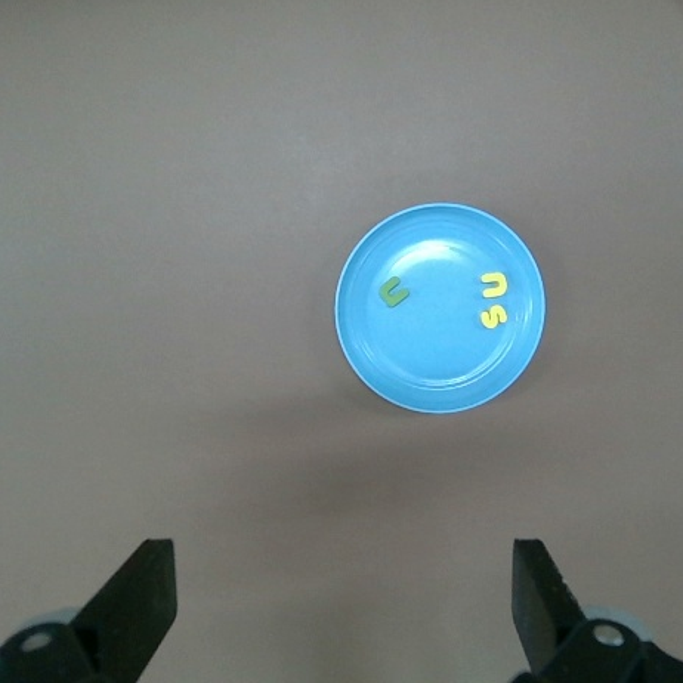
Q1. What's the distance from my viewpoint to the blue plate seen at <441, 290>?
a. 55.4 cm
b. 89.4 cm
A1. a

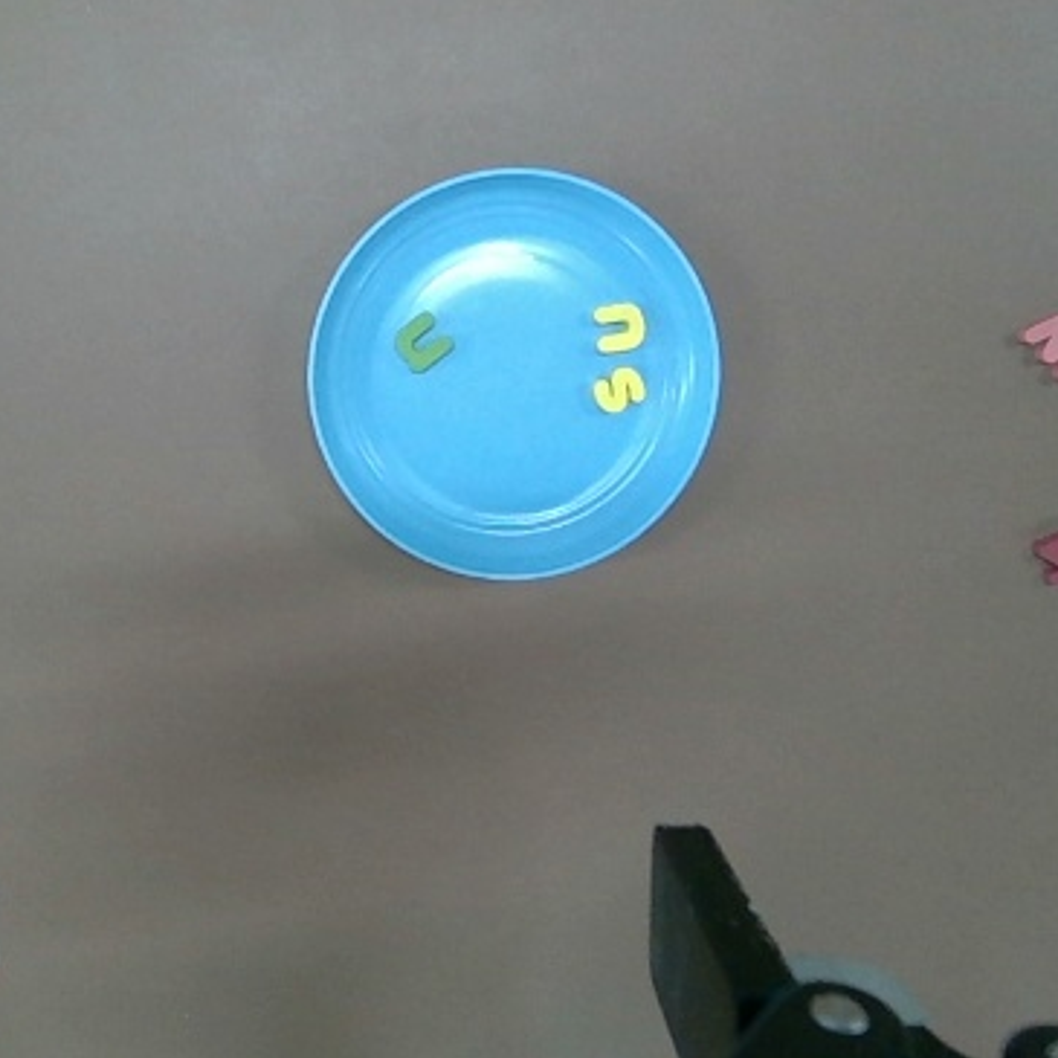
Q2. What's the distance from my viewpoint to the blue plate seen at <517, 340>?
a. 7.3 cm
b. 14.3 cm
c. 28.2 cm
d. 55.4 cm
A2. d

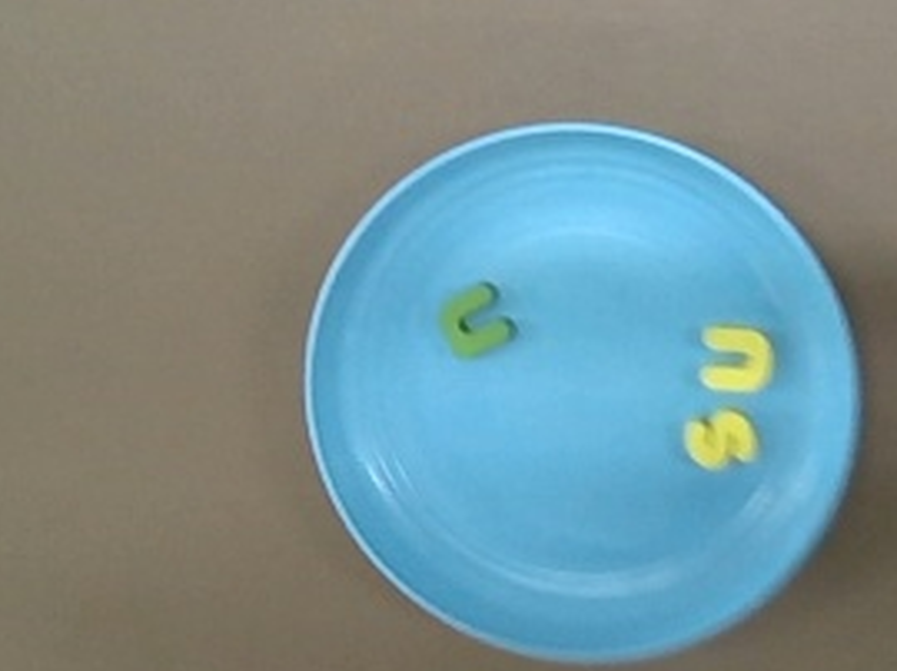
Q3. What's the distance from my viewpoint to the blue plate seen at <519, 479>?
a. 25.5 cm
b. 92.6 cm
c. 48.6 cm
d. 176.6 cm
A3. c

